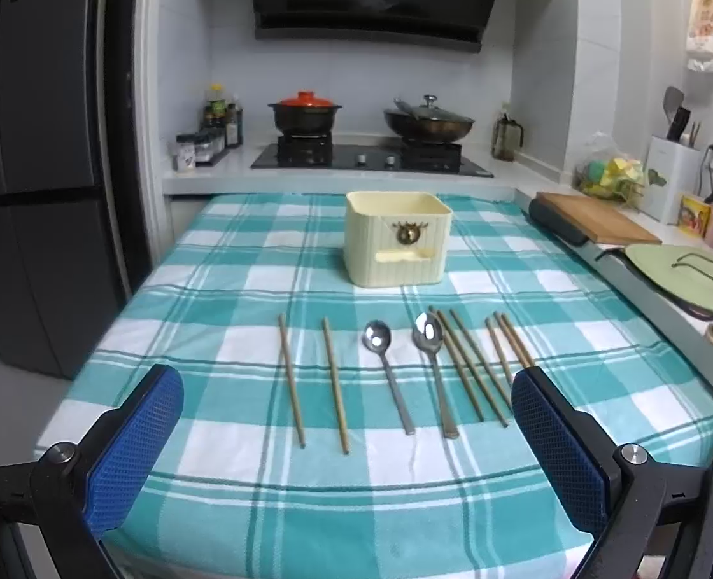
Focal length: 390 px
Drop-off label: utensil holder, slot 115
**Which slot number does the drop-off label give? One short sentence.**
The label gives slot 115.

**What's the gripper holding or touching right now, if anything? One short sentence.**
The gripper isn't holding anything.

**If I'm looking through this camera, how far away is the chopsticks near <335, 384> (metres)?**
0.43

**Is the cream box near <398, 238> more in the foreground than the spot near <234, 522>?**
No

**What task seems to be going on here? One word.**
Tidying

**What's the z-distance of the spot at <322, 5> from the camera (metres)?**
1.10

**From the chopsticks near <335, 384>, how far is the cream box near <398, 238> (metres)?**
0.26

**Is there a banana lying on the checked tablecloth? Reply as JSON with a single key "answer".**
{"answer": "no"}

